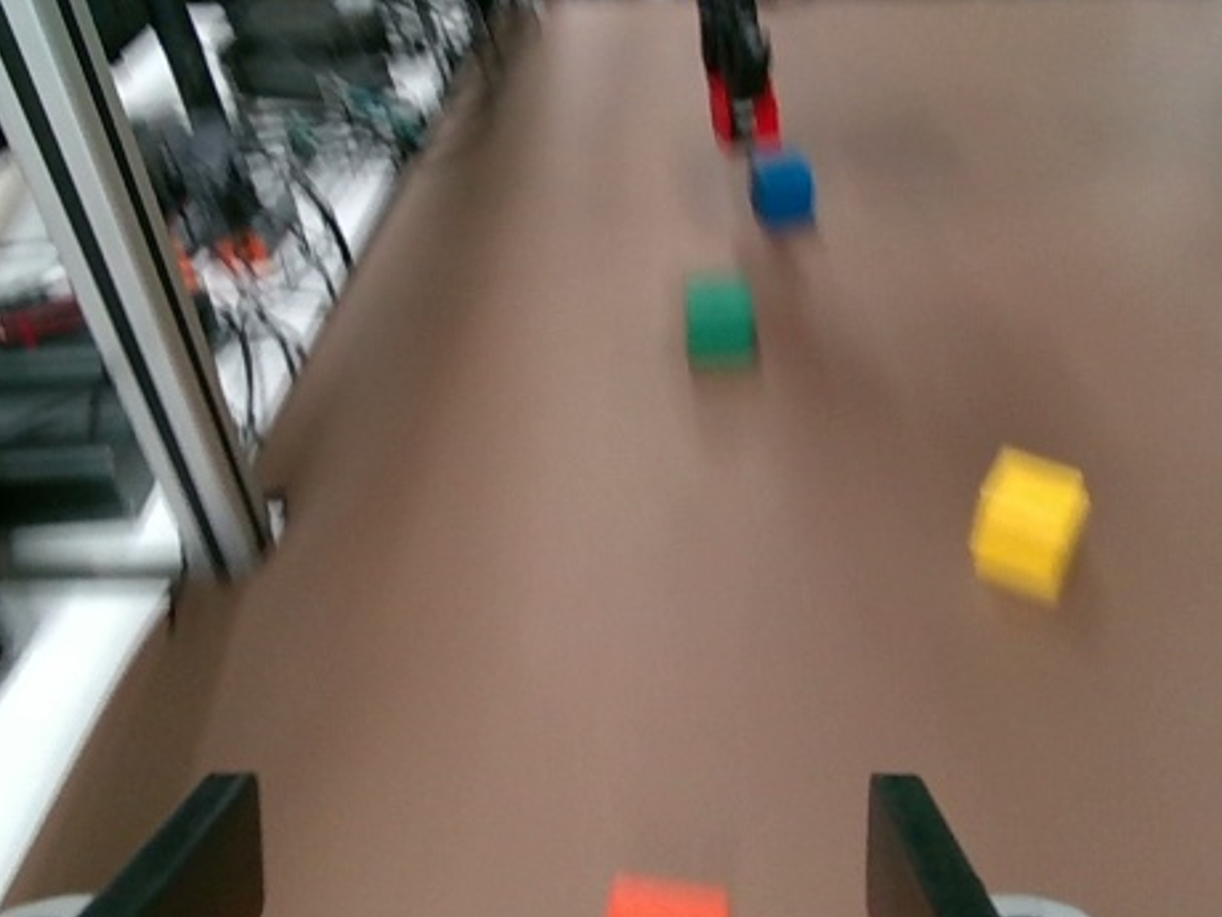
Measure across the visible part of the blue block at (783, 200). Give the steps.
Actual size: about 6.9 cm
Endpoints: (783, 152), (783, 227)
Size in the image = 227 - 152 = 75 px
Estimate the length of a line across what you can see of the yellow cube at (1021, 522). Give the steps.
Actual size: about 5.7 cm
Endpoints: (979, 508), (1077, 541)
Size in the image = sqrt((1077 - 979)^2 + (541 - 508)^2) = 103 px
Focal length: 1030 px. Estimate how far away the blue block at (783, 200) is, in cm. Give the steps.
Distance = focal length * actual size / size in the image = 1030 * 6.9 / 75 = 94.8 cm
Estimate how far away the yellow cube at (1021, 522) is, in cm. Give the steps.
Distance = focal length * actual size / size in the image = 1030 * 5.7 / 103 = 57.0 cm
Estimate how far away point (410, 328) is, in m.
0.865
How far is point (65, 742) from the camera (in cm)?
55.0
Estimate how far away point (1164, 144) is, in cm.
108.4
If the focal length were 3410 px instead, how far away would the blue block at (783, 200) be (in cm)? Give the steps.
Distance = focal length * actual size / size in the image = 3410 * 6.9 / 75 = 313.7 cm
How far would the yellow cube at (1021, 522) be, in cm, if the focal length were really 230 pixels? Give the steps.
Distance = focal length * actual size / size in the image = 230 * 5.7 / 103 = 12.7 cm
